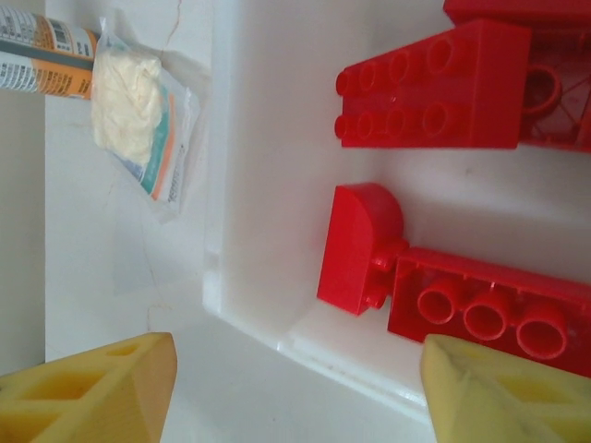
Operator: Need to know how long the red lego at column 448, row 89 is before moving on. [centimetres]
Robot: 6.1 centimetres
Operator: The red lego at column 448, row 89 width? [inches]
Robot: 1.2 inches
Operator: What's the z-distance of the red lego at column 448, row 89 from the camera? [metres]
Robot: 0.099 metres
